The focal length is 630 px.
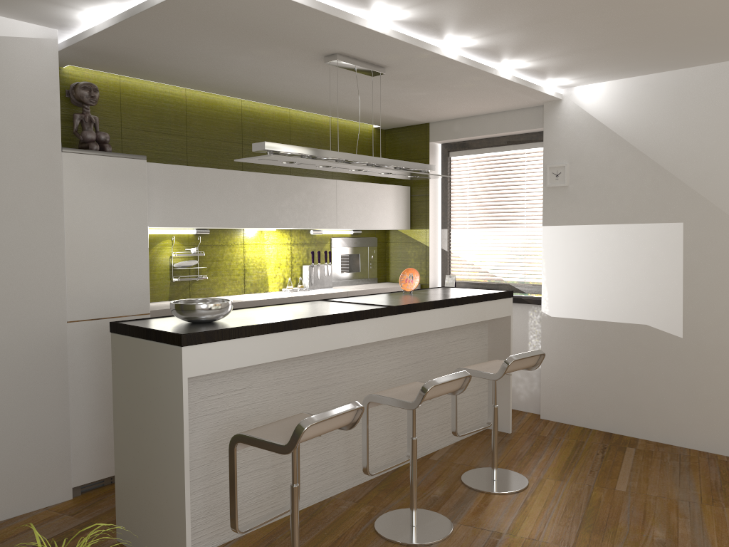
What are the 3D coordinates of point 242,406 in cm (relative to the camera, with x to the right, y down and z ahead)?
(-63, 69, 327)

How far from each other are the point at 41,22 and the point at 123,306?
1692 mm

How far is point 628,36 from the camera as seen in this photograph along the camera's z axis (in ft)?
12.5

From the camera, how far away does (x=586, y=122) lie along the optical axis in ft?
16.5

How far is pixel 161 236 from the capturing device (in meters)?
4.67

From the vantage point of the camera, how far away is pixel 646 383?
4.80 metres

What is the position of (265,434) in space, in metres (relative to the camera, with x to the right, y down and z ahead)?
(-0.41, 0.67, 2.61)

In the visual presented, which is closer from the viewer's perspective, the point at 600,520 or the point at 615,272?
the point at 600,520

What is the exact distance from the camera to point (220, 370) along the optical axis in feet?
9.58

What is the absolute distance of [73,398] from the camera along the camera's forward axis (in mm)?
3764

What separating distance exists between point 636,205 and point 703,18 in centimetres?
160

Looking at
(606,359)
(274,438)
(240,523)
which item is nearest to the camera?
(274,438)

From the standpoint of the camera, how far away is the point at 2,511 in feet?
11.5

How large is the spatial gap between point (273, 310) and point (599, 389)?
112 inches

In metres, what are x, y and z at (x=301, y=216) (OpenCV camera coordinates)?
(-0.52, -0.48, 5.25)

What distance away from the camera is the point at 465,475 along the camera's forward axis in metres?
4.09

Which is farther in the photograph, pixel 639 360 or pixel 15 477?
pixel 639 360

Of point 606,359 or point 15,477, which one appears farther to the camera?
point 606,359

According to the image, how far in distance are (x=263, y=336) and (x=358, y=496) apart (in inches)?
52.2

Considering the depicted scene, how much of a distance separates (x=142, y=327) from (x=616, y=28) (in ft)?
10.1

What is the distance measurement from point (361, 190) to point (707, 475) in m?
3.50

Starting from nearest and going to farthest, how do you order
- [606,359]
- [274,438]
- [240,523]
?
[274,438] → [240,523] → [606,359]

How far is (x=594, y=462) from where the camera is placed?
171 inches
